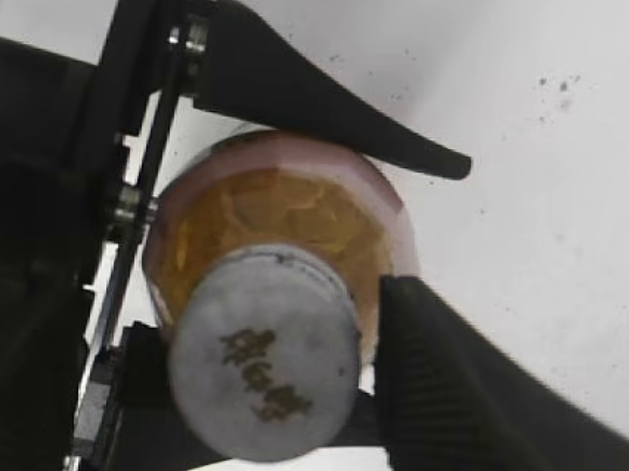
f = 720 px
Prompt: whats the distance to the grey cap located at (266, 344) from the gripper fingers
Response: 0.9 centimetres

